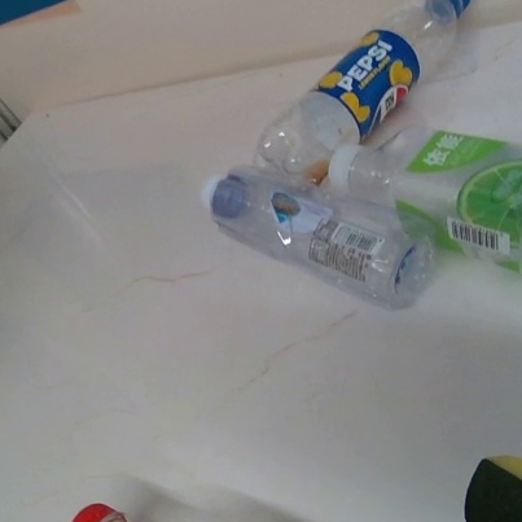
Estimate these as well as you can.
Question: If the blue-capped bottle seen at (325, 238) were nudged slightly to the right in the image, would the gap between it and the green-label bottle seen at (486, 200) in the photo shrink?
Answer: Yes.

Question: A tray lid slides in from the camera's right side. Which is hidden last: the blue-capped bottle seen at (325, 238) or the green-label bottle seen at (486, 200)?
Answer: The blue-capped bottle.

